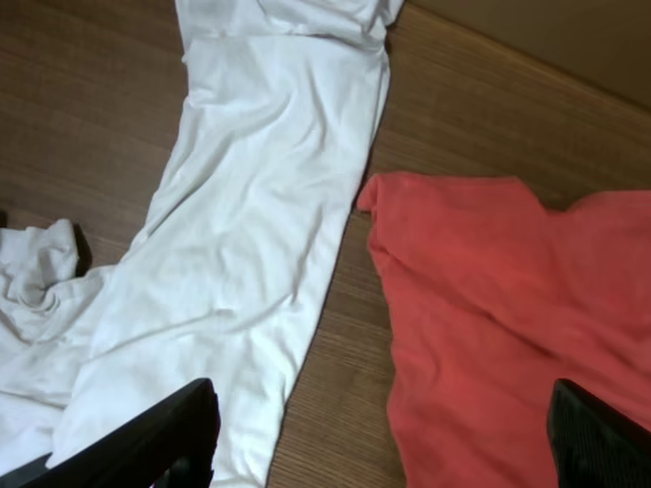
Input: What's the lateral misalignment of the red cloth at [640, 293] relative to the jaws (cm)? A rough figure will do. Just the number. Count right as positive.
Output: 19
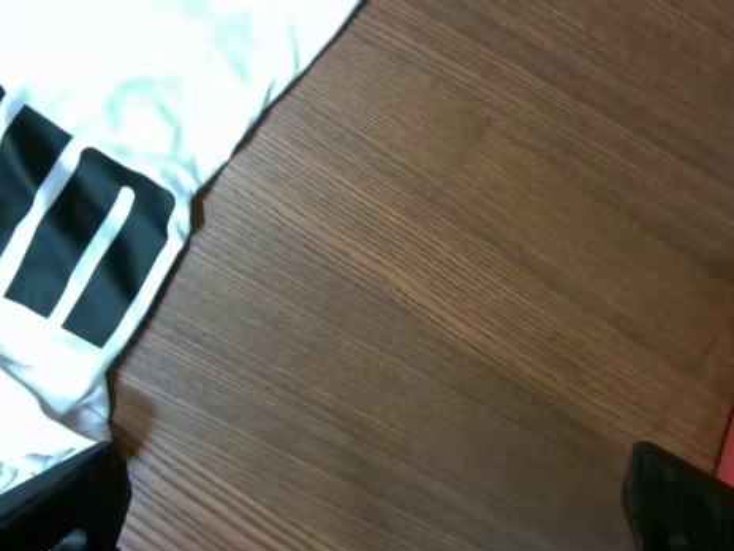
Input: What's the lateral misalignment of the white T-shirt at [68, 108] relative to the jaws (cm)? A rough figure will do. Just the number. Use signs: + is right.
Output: -14
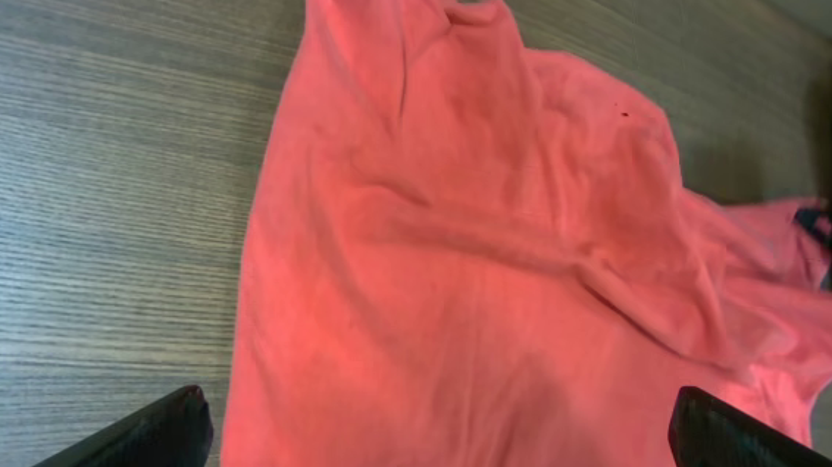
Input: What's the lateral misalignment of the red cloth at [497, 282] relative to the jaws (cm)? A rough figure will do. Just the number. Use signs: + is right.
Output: 3
